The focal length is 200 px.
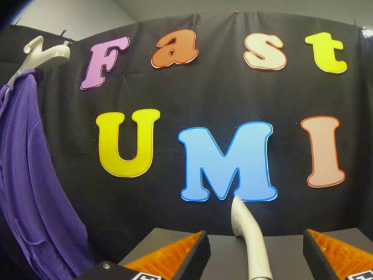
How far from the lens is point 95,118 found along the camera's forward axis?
0.877 metres

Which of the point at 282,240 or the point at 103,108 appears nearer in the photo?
the point at 282,240

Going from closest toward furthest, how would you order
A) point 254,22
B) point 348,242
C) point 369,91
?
point 348,242, point 369,91, point 254,22

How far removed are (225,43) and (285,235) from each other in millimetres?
928

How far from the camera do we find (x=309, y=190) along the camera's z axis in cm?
58.4

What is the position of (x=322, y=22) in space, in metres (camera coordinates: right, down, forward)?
(0.594, -0.710, 0.652)

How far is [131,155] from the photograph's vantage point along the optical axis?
0.805 metres

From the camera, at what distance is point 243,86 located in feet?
2.320

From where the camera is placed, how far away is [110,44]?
928mm

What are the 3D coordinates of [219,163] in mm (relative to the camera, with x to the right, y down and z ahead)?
(116, 93, 693)

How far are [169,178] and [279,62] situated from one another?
0.681 m

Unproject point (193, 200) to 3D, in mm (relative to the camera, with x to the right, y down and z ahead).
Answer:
(16, 256, 706)

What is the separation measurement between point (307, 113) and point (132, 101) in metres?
0.720

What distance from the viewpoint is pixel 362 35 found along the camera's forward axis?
1.863ft

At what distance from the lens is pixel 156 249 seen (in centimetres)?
37.6

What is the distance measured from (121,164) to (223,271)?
0.643 m

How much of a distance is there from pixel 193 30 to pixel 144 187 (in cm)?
82.5

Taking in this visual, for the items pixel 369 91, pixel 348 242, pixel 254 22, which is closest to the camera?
pixel 348 242

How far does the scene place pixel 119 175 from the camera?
2.651 feet

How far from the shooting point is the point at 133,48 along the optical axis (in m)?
0.893

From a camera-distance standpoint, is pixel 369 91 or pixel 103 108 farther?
pixel 103 108

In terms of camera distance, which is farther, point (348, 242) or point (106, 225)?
point (106, 225)

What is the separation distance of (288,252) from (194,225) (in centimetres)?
45.1
